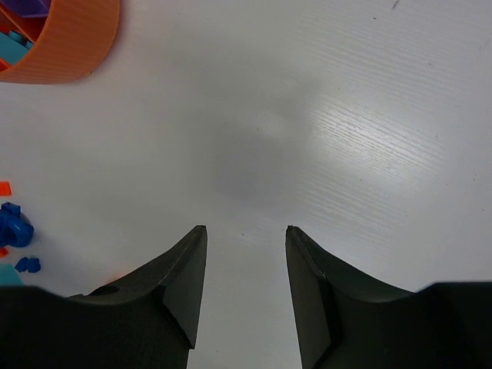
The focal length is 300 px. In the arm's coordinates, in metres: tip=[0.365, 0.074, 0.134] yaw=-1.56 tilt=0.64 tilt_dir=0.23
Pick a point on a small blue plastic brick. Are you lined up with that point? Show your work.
Small blue plastic brick: pixel (33, 263)
Going straight down, the gripper lands at: (271, 175)
Error right in the picture ≈ -0.281 m
Error up in the picture ≈ -0.112 m
Picture right, in the arm's axes = (cos(yaw), sin(yaw)) = (cos(-1.56), sin(-1.56)) = (0.011, -1.000)
Picture up, in the arm's axes = (-sin(yaw), cos(yaw)) = (1.000, 0.011)
Move = error right · picture right + error up · picture up = -0.281 · (0.011, -1.000) + (-0.112) · (1.000, 0.011) = (-0.115, 0.280) m
Goal = tip + move = (0.365, 0.074) + (-0.115, 0.280) = (0.250, 0.354) m
Length of the move = √((-0.115)² + 0.280²) = 0.303 m
Lined up (within 0.02 m)? 0.303 ≥ 0.02, so no
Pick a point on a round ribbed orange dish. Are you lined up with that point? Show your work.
Round ribbed orange dish: pixel (74, 40)
Going straight down, the gripper lands at: (271, 175)
Error right in the picture ≈ -0.141 m
Error up in the picture ≈ 0.112 m
Picture right, in the arm's axes = (cos(yaw), sin(yaw)) = (cos(-1.56), sin(-1.56)) = (0.011, -1.000)
Picture up, in the arm's axes = (-sin(yaw), cos(yaw)) = (1.000, 0.011)
Move = error right · picture right + error up · picture up = -0.141 · (0.011, -1.000) + 0.112 · (1.000, 0.011) = (0.110, 0.142) m
Goal = tip + move = (0.365, 0.074) + (0.110, 0.142) = (0.475, 0.216) m
Length of the move = √(0.110² + 0.142²) = 0.180 m
Lined up (within 0.02 m)? 0.180 ≥ 0.02, so no
